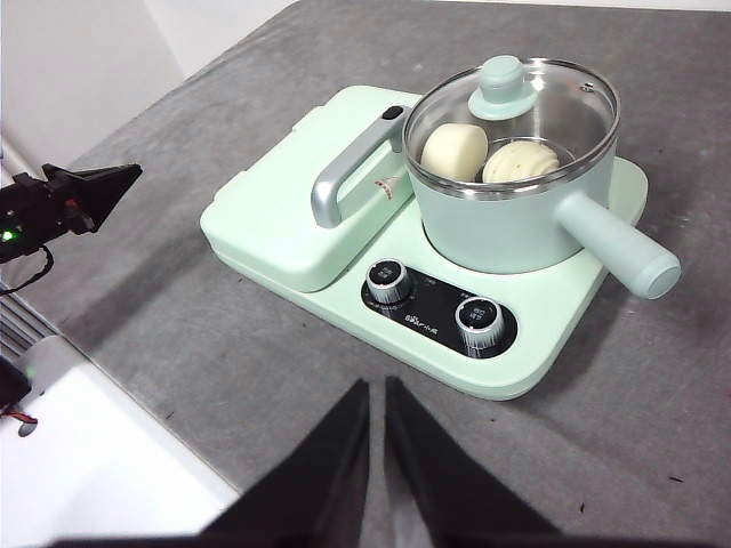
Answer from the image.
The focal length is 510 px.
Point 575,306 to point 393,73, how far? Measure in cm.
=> about 52.1 cm
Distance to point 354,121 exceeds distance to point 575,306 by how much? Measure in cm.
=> about 16.6 cm
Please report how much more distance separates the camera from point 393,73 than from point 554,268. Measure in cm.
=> about 37.1 cm
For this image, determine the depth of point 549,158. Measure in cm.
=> about 38.5 cm
